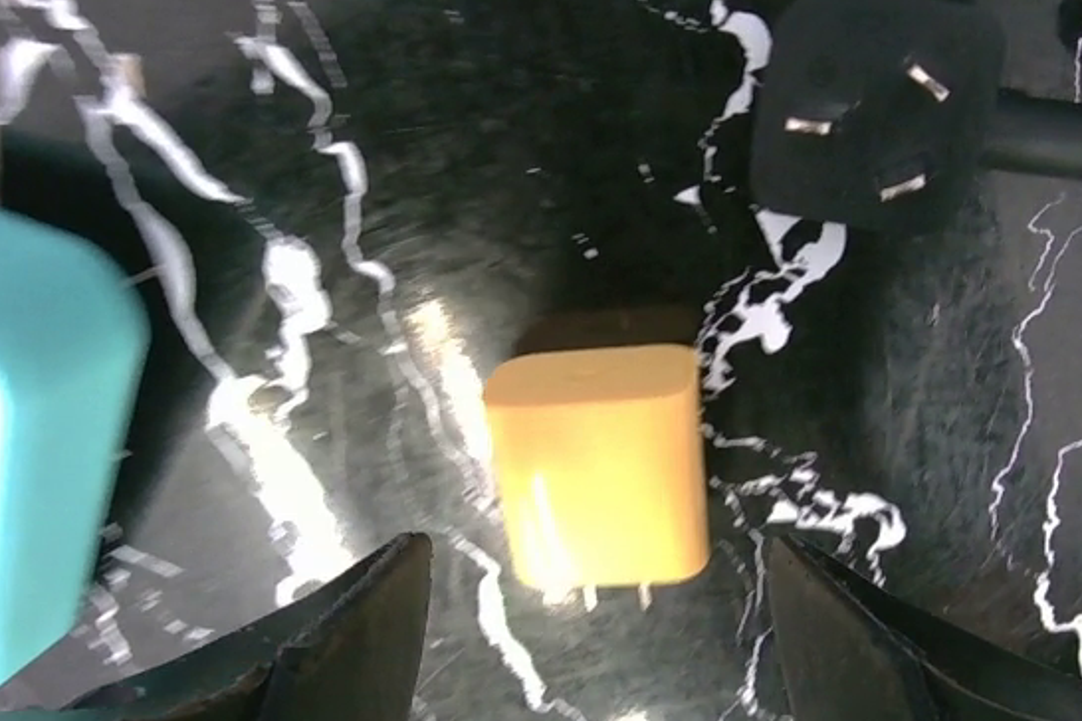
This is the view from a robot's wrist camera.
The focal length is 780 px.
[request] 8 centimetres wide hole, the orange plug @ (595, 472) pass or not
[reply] Yes.
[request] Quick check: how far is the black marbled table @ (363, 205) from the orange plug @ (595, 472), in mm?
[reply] 71 millimetres.
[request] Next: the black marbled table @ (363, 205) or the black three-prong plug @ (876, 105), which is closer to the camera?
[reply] The black three-prong plug.
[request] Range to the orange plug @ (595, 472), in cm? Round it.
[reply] 15 centimetres.
